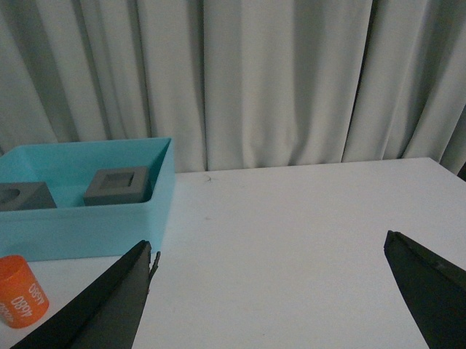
Check the wrist cam and decide if the hand goes up or down to aim at the orange cylinder at (23, 299).
Move the hand down.
How deep is the orange cylinder at (23, 299) relative to the fingertips, in the gripper's pointing direction, in cm? Round it.
The orange cylinder at (23, 299): 14 centimetres.
Which way is the orange cylinder at (23, 299), left or right of the gripper jaws?
Left!
Left/right offset of the square-recess cube at (113, 185) with respect to the end effector, in cm? Round it.
21 centimetres left.
For the next grasp on the blue box at (38, 240), shift left or shift right?
Hmm, left.
How far in the gripper's pointing direction does the square-recess cube at (113, 185) lie beyond the fingertips, in cm? Round it.
The square-recess cube at (113, 185) is 33 centimetres ahead.
